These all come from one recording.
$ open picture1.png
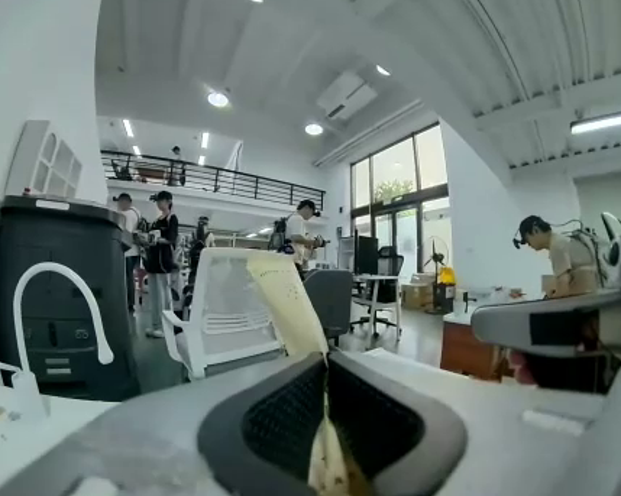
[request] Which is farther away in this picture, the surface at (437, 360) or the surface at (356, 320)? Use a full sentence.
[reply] Comparing the surface at (356, 320) and the surface at (437, 360), the more distant object is the surface at (356, 320).
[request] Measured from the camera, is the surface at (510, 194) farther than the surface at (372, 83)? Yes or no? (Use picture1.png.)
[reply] no
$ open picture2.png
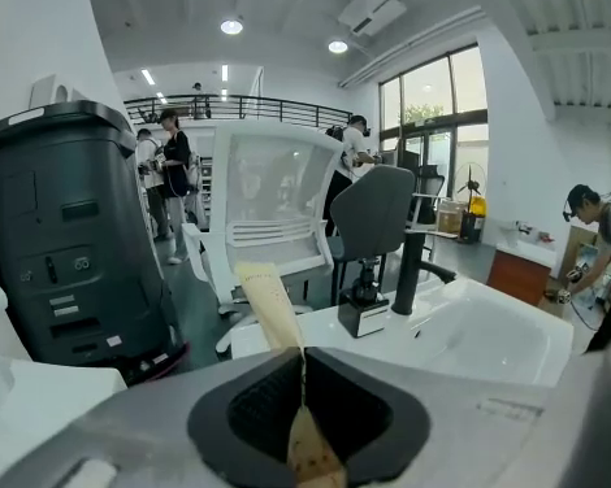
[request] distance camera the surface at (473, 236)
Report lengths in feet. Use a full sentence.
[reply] In this image, the depth of the surface at (473, 236) is roughly 9.7 ft.
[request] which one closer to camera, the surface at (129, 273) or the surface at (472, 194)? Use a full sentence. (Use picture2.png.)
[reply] For the surface at (129, 273) versus the surface at (472, 194), closer to the camera is the surface at (129, 273).
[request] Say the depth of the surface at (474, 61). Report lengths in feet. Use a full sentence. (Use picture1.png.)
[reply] In camera coordinates, the surface at (474, 61) has a depth of 3.8 ft.
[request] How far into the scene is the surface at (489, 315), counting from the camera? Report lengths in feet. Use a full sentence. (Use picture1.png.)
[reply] The camera is separated from the surface at (489, 315) by 0.4 ft.
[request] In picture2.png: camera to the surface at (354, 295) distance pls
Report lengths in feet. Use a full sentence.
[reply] The surface at (354, 295) has a depth from the camera of 1.1 ft.
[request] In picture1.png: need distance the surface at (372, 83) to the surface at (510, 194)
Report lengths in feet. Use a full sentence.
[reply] The distance separating the surface at (372, 83) and the surface at (510, 194) is roughly 12.2 ft.
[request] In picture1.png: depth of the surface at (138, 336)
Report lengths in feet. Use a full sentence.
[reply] Judging by eye, the surface at (138, 336) is 5.9 ft from the camera.
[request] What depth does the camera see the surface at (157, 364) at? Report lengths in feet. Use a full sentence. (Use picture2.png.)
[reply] The camera sees the surface at (157, 364) at a depth of 1.8 ft.
